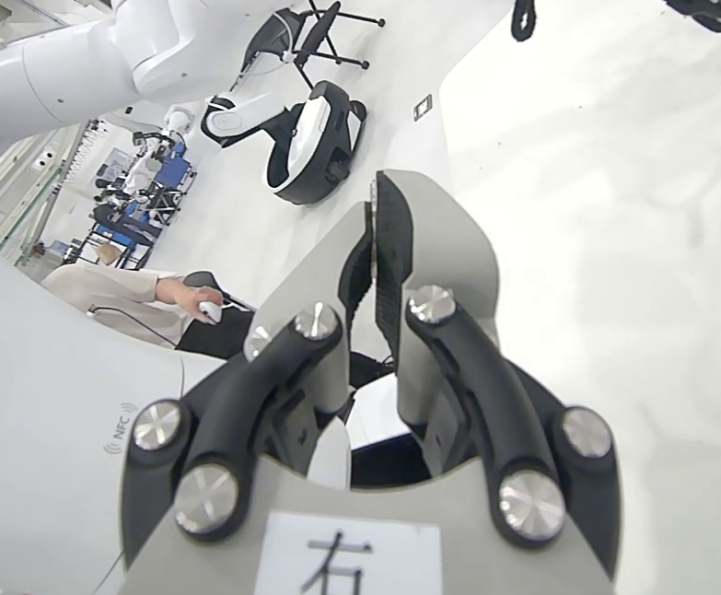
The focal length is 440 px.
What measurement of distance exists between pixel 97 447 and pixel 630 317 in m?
0.38

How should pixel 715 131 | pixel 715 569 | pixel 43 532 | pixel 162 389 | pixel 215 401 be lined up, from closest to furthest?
pixel 215 401 → pixel 715 569 → pixel 715 131 → pixel 43 532 → pixel 162 389

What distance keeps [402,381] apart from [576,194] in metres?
0.30

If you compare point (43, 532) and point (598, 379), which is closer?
point (598, 379)

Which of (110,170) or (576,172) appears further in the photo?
(110,170)

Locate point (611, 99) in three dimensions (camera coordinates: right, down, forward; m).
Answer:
(0.203, -0.155, 0.329)

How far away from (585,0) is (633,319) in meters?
0.33

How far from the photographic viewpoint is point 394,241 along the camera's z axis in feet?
0.34

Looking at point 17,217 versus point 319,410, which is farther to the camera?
point 17,217

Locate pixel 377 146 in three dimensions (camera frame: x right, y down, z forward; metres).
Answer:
(0.084, -0.655, 1.858)

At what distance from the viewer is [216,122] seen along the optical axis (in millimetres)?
1907

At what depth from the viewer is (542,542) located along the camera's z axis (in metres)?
0.06

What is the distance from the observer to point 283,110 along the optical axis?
1953 millimetres

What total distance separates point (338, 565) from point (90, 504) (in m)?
0.37

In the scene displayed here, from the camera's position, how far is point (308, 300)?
9.6 cm

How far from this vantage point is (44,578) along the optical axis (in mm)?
352

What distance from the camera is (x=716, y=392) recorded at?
228 millimetres

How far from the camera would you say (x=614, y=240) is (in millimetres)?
296

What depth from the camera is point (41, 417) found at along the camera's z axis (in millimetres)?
335

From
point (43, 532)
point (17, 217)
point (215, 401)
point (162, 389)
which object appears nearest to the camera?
point (215, 401)

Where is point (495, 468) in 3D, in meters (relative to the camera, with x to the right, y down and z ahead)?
(0.019, 0.023, 0.067)

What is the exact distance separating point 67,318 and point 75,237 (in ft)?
14.20

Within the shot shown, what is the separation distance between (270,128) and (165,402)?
2048 mm
